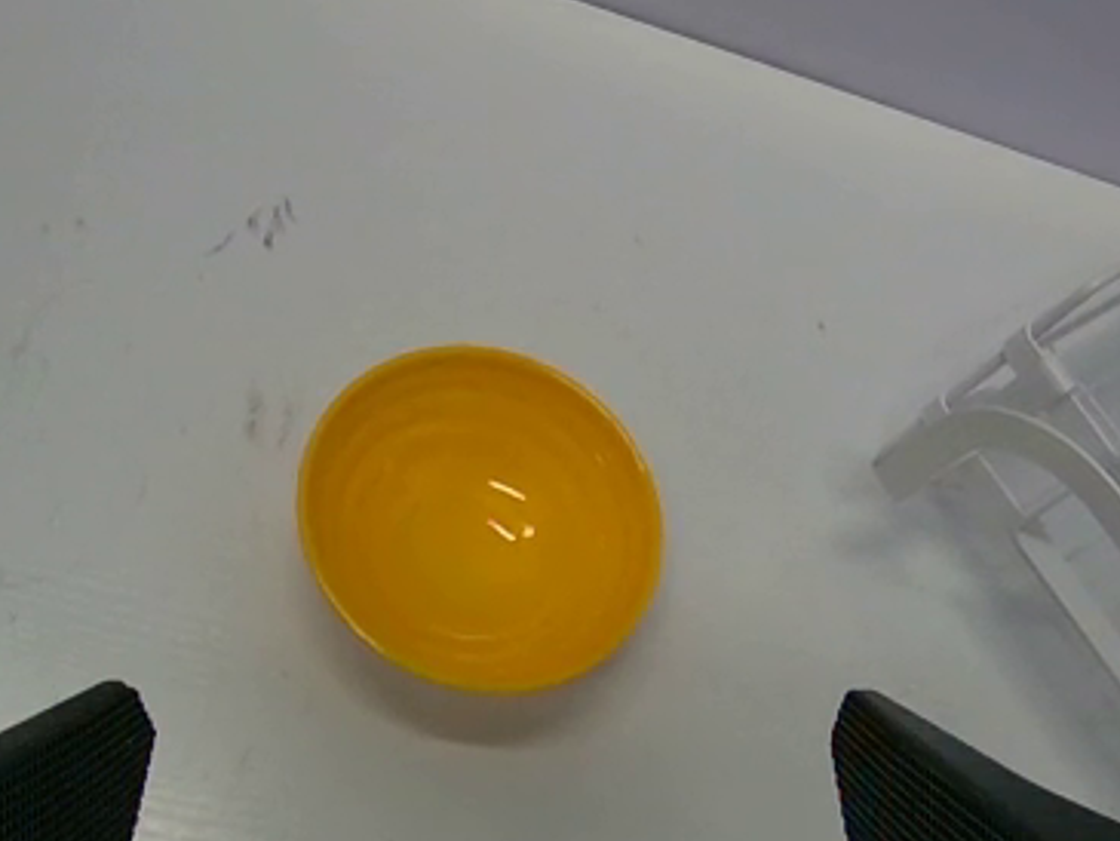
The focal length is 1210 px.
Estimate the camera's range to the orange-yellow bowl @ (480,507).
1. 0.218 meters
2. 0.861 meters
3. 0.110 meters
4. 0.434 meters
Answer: 4.
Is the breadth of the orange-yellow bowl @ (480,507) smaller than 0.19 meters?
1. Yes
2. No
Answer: 1.
